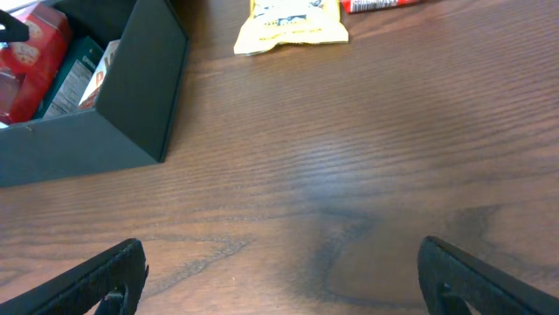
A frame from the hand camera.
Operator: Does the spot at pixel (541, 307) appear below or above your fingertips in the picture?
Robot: The spot at pixel (541, 307) appears below the fingertips in the picture.
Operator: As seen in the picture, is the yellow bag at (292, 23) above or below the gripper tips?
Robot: The yellow bag at (292, 23) appears above the gripper tips in the picture.
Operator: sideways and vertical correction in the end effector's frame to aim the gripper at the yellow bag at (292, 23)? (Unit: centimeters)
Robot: Move 1.3 centimeters to the right and 7.5 centimeters up.
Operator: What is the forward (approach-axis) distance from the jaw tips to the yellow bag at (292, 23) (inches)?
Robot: Looks like 9.1 inches.
